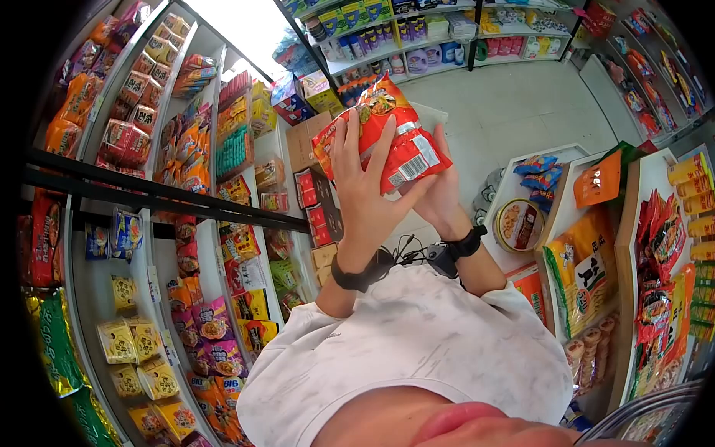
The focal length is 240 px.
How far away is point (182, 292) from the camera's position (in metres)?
0.683

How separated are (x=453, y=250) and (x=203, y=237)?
86.7 centimetres

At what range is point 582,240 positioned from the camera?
0.507m

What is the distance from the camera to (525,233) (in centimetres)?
86.8

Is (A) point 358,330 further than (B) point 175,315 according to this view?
No

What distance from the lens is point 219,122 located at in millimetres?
1164

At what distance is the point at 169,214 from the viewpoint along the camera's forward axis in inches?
30.32

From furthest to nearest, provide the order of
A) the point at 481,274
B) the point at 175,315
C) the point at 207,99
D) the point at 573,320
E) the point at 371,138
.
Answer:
the point at 207,99
the point at 175,315
the point at 573,320
the point at 481,274
the point at 371,138

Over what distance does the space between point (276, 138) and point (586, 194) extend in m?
1.655

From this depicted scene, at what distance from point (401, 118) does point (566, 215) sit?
2.390ft

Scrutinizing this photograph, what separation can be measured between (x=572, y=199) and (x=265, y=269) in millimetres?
1300

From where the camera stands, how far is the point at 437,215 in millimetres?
323

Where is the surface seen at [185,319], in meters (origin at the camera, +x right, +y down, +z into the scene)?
(-0.667, 0.354, 0.666)

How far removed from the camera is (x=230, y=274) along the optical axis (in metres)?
0.991

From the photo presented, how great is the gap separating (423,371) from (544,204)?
1.129 meters

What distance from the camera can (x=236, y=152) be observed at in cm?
104.6

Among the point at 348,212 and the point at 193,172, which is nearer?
the point at 348,212

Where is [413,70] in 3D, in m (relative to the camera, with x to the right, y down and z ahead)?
(0.432, -1.261, 1.594)

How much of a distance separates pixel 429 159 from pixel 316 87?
1.645 meters

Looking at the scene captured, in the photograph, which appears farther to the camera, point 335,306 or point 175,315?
point 175,315

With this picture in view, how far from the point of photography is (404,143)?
266mm

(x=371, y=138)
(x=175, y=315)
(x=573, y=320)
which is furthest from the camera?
(x=175, y=315)

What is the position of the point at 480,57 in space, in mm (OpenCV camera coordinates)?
(1016, -1458, 1454)
